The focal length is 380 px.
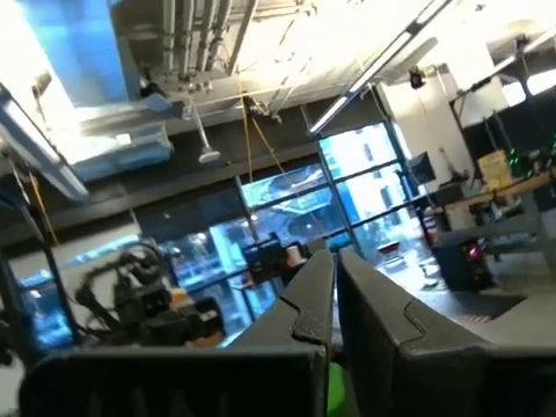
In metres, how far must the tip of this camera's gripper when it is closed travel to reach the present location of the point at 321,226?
4.762

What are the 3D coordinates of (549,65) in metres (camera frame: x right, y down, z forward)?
(3.393, -1.787, 4.456)

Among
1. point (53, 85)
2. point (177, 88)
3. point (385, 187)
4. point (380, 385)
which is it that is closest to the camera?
point (380, 385)

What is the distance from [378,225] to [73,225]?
354.4 centimetres

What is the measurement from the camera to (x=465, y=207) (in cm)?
319.3

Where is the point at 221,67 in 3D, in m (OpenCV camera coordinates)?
(-0.521, -1.324, 3.592)

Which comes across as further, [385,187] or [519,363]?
[385,187]

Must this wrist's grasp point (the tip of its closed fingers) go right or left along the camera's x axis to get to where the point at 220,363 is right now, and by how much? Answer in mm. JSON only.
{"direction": "left", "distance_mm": 23}

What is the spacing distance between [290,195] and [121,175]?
196.5 centimetres

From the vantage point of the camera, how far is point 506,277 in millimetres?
3259

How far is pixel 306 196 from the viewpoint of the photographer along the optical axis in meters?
4.864

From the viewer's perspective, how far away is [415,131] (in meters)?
4.906

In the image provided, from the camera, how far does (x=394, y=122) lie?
196.21 inches

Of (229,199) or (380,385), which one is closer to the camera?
(380,385)

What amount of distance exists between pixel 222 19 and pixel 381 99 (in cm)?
279.7

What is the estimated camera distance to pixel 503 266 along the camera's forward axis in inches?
141.04

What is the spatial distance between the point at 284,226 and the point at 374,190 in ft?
4.377

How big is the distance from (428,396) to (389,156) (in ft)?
17.565

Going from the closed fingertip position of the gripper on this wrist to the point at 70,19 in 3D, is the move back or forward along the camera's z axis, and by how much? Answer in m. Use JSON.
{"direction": "forward", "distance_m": 2.143}

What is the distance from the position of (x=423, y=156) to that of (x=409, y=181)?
18.59 inches

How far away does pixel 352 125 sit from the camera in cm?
514.2

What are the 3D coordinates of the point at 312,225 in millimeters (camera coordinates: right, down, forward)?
(444, 212, 4815)

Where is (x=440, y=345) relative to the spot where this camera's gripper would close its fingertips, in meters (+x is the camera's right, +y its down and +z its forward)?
(0.007, 0.003, -0.053)

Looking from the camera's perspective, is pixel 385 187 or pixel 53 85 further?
pixel 385 187

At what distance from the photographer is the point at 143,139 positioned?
393.7cm

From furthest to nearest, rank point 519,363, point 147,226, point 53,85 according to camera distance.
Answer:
point 147,226 → point 53,85 → point 519,363

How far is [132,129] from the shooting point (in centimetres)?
354.8
